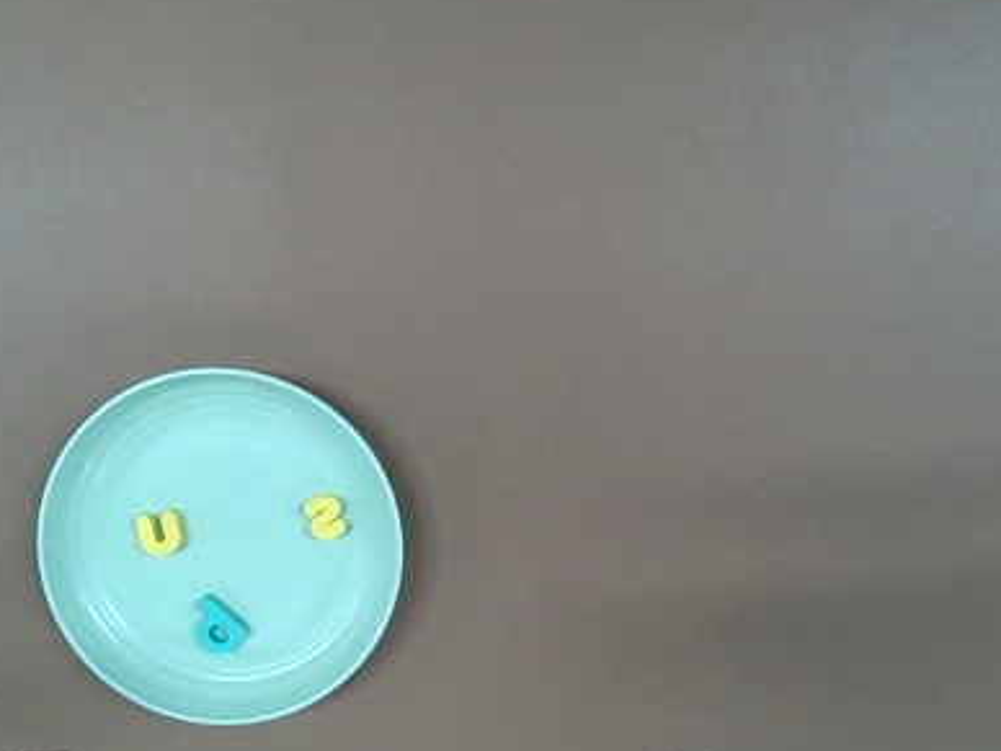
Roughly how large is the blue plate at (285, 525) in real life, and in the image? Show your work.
Physical span: about 19.8 cm
Opposite edges: (37, 547), (401, 547)
Span in the image = 401 - 37 = 364 px
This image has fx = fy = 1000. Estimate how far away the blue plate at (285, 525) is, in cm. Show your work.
Distance from the camera = focal length * physical span / span in the image = 1000 * 19.8 / 364 = 54.4 cm
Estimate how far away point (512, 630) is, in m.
0.57
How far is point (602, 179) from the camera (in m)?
0.54
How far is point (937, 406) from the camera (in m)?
0.55
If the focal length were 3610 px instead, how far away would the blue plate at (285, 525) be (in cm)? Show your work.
Distance from the camera = focal length * physical span / span in the image = 3610 * 19.8 / 364 = 196.4 cm
